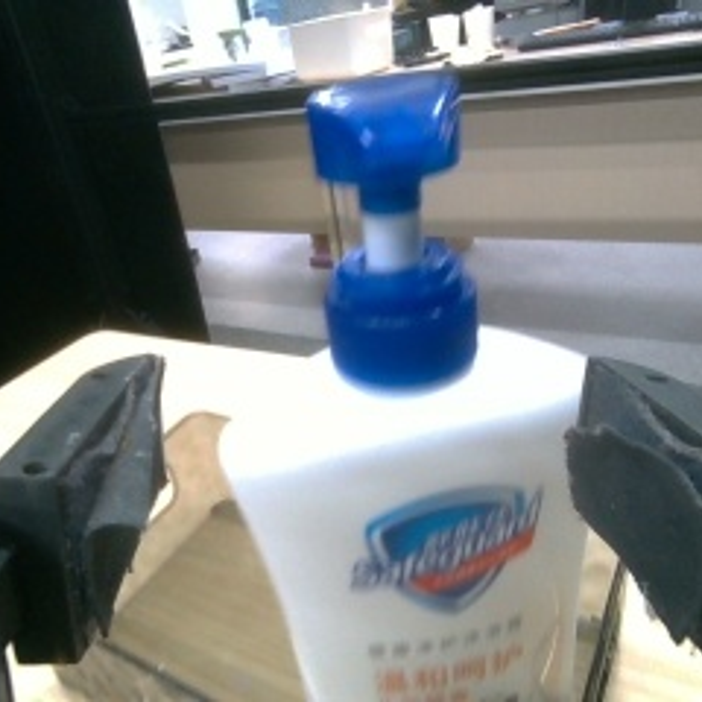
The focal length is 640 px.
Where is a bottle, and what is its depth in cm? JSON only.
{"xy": [393, 460], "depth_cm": 14.7}
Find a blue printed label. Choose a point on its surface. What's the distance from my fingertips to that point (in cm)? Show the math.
Where the fingertips would meet: pixel (359, 400), depth: about 11.2 cm
Blue printed label: pixel (446, 539), depth: about 15.9 cm
Forward = object depth - fingertip depth = 15.9 - 11.2 = 4.7 cm
Right of the fingertips: about 2.6 cm
Down from the fingertips: about 3.8 cm
Total distance = sqrt(forward^2 + right^2 + down^2) = sqrt(4.7^2 + 2.6^2 + 3.8^2) = 6.6 cm
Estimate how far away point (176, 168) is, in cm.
197.6
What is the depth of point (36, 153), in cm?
144.2
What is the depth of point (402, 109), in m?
0.12
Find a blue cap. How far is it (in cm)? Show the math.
Pixel: (384, 121)
Opposite edges: (314, 143), (457, 143)
Span in the image = 457 - 314 = 143 px
Real span: about 2.9 cm
Depth = focal length * real span / span in the image = 640 * 2.9 / 143 = 13.0 cm
